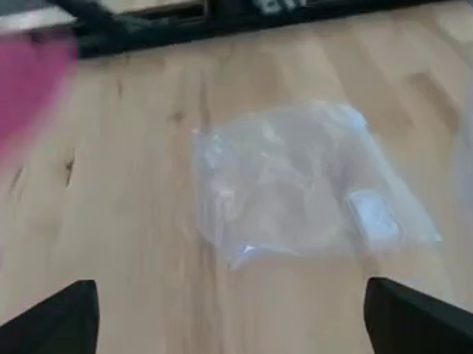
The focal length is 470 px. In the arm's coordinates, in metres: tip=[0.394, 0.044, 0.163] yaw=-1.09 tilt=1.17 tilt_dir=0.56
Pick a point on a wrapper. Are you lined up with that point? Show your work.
Wrapper: pixel (306, 179)
Where the gripper would land, going straight down: below the image
Error right in the image ≈ 0.056 m
Error up in the image ≈ 0.229 m
Image right, in the arm's axes = (cos(yaw), sin(yaw)) = (cos(-1.09), sin(-1.09)) = (0.462, -0.887)
Image up, in the arm's axes = (-sin(yaw), cos(yaw)) = (0.887, 0.462)
Move = error right × image right + error up × image up = 0.056 × (0.462, -0.887) + 0.229 × (0.887, 0.462) = (0.229, 0.056) m
Goal = tip + move = (0.394, 0.044) + (0.229, 0.056) = (0.623, 0.100) m
Length of the move = √(0.229² + 0.056²) = 0.236 m
Lined up (within 0.02 m)? 0.236 ≥ 0.02, so no
